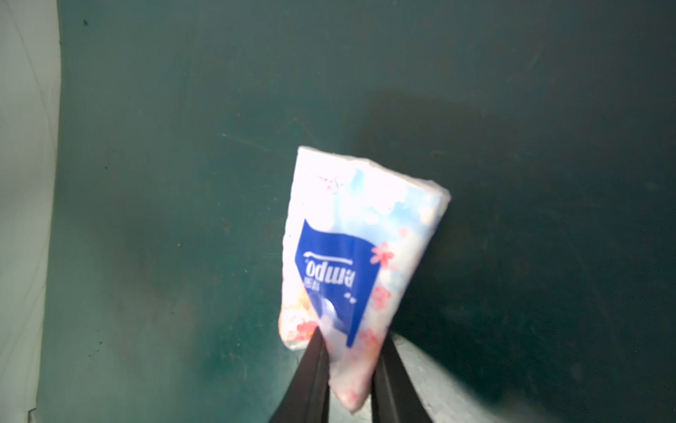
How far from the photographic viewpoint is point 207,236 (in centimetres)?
17.9

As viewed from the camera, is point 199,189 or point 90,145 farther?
point 90,145

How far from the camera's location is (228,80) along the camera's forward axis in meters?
0.172

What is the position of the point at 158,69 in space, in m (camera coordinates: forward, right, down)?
(0.224, -0.173, -0.123)

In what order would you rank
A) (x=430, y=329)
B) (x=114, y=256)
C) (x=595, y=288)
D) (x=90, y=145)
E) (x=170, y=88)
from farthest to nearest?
(x=90, y=145), (x=114, y=256), (x=170, y=88), (x=430, y=329), (x=595, y=288)

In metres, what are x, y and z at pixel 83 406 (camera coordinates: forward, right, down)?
(0.296, -0.321, 0.230)

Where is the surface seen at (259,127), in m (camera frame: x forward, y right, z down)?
(0.154, -0.052, -0.049)

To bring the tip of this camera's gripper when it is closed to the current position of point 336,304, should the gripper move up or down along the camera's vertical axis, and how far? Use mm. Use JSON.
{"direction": "up", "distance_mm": 21}

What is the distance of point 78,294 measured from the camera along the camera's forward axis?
318 mm

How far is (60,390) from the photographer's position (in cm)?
34.6

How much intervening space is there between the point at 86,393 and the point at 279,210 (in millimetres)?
381

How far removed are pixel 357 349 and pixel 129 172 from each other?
0.295 m

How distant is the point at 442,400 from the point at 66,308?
1.645 ft

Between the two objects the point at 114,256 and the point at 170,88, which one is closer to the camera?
the point at 170,88

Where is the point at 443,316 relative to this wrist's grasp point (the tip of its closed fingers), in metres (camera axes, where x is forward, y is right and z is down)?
(0.004, 0.038, -0.009)

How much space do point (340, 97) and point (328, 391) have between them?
12.4 centimetres

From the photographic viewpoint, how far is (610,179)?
76 millimetres

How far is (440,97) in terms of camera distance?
0.102m

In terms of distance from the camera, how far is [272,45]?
0.151 metres

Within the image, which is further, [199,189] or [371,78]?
[199,189]

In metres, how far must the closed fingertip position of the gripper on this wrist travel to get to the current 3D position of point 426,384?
0.037

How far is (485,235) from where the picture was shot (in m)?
0.092

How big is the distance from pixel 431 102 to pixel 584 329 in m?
0.094

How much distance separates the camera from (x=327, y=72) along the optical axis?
130 millimetres

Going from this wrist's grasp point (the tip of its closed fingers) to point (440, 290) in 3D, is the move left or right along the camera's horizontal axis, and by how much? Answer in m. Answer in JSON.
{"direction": "right", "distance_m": 0.037}

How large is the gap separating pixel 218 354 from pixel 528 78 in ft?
0.745

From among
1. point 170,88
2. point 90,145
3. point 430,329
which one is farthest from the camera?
point 90,145
